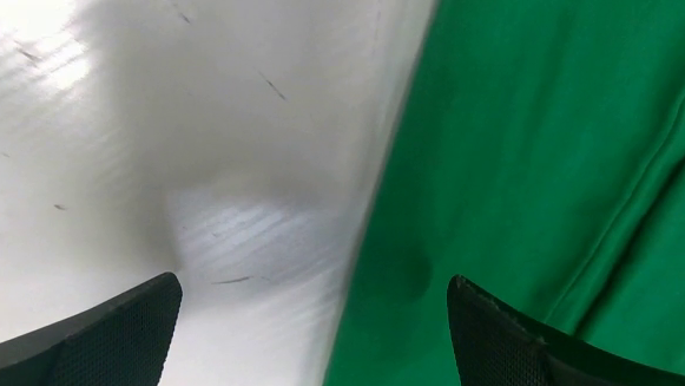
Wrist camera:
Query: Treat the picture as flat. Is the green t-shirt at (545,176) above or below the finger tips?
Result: above
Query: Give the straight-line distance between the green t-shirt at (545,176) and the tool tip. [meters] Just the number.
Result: 0.089
